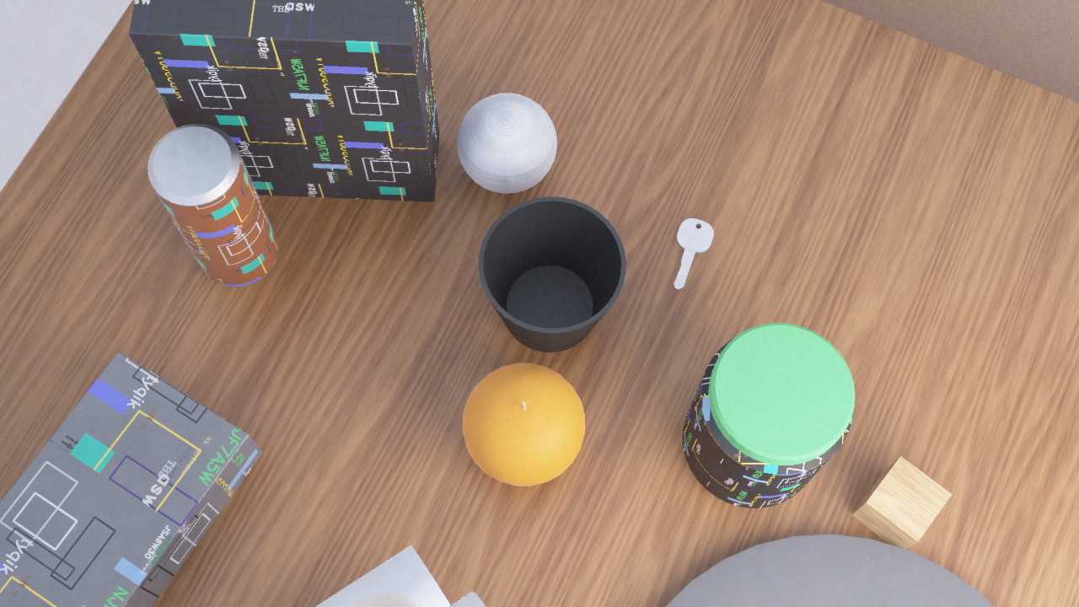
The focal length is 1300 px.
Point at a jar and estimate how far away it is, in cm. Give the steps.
Position in the image: (768, 415)
Opposite edges: (700, 382), (836, 450)
Size in pixels = sqrt((836 - 700)^2 + (450 - 382)^2) = 152 px
Physical size ≈ 8.4 cm
Depth = focal length * physical size / size in pixels = 1300 * 8.4 / 152 = 71.8 cm
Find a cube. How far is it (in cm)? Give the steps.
Position in the image: (901, 504)
Opposite edges: (878, 536), (924, 474)
Size in pixels = sqrt((924 - 878)^2 + (536 - 474)^2) = 77 px
Physical size ≈ 4.8 cm
Depth = focal length * physical size / size in pixels = 1300 * 4.8 / 77 = 81.0 cm
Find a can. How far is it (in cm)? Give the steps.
Position in the image: (213, 203)
Opposite edges: (176, 224), (253, 186)
Size in pixels = sqrt((253 - 176)^2 + (224 - 186)^2) = 86 px
Physical size ≈ 5.0 cm
Depth = focal length * physical size / size in pixels = 1300 * 5.0 / 86 = 75.6 cm
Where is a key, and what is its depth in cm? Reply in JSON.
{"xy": [691, 245], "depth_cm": 87.6}
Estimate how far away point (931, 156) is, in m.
0.906
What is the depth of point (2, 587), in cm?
74.7
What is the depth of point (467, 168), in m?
0.856
